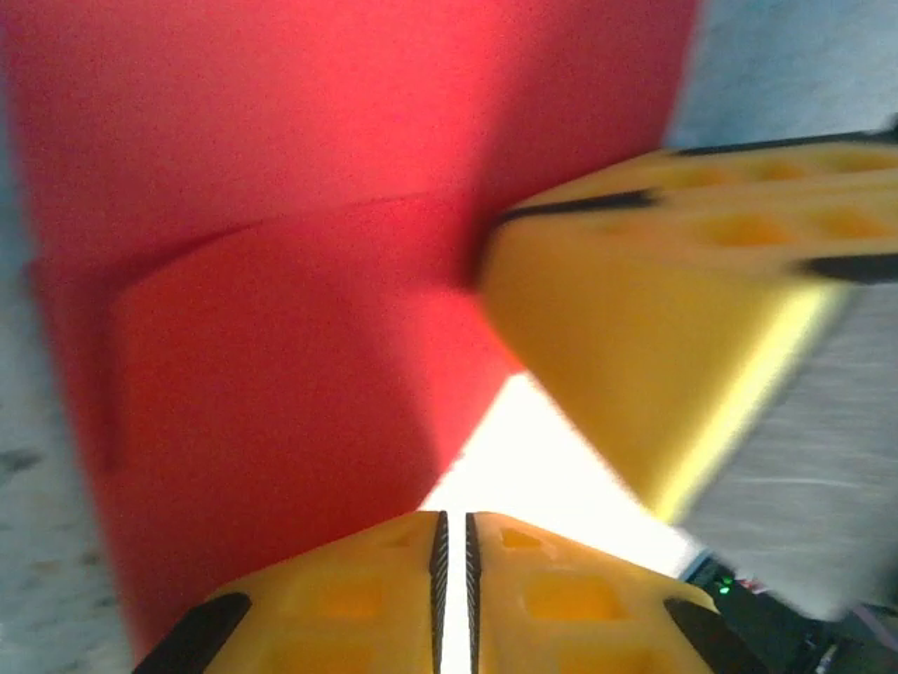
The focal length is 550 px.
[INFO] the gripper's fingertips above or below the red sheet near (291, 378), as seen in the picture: Below.
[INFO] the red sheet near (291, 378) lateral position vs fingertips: 0.021 m left.
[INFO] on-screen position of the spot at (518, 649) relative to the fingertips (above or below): Below.
